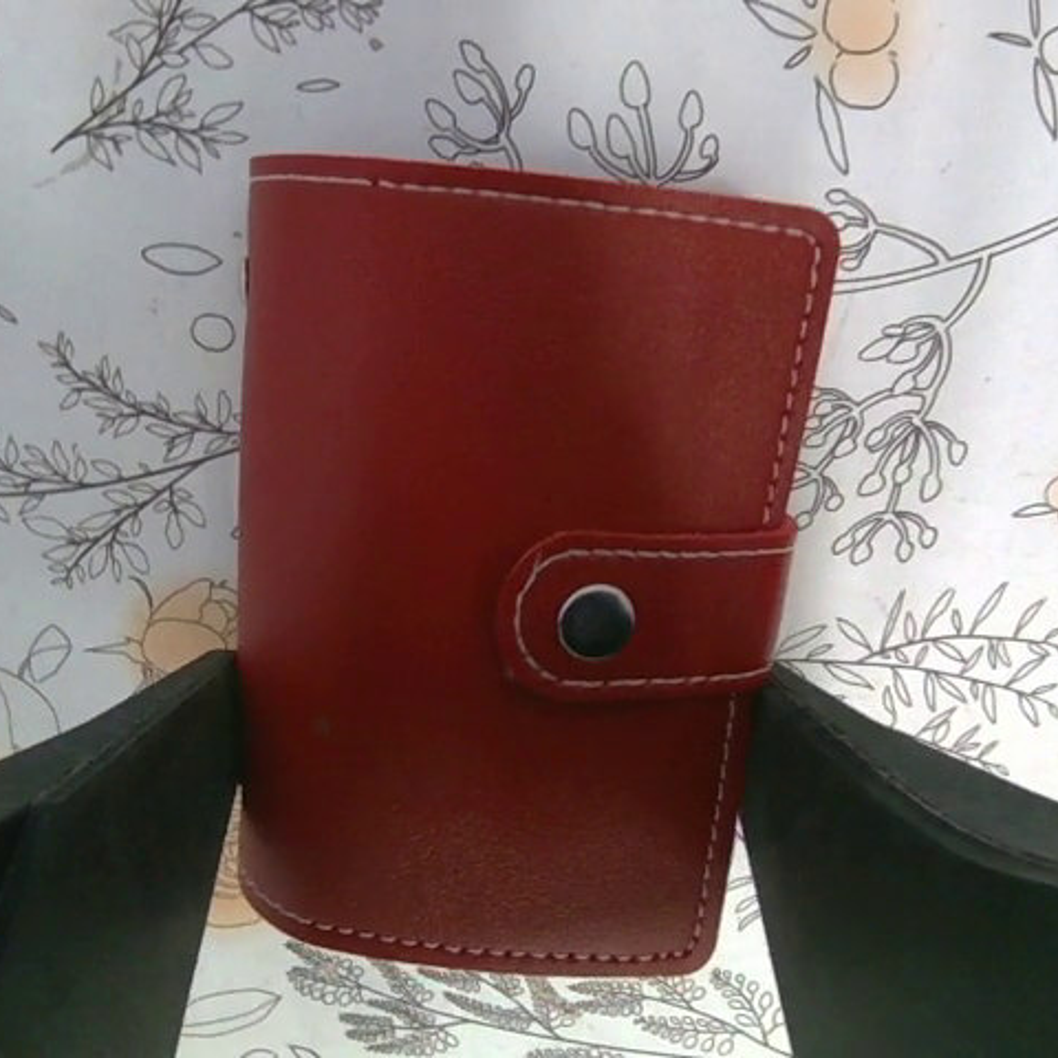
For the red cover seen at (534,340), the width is 7.1cm.
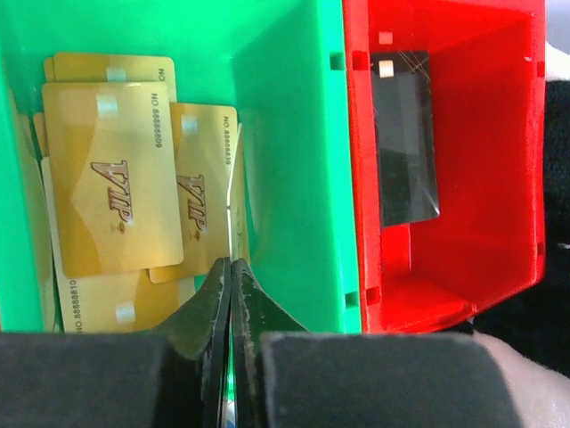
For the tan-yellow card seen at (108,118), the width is 5.3cm.
